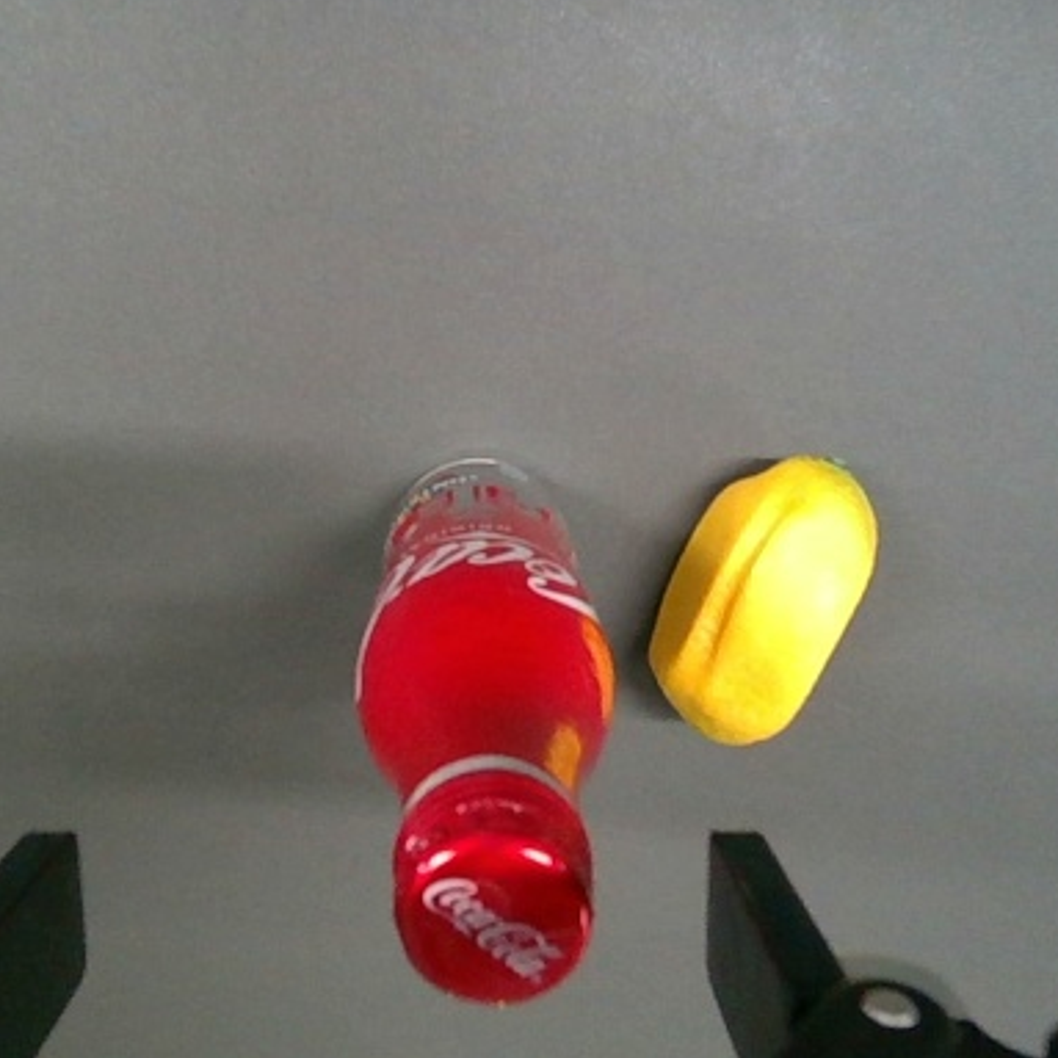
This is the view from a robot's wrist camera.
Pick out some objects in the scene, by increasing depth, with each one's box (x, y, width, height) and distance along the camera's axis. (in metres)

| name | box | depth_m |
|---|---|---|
| red coca-cola bottle | [356, 459, 257, 544] | 0.172 |
| yellow fruit | [649, 456, 229, 287] | 0.270 |

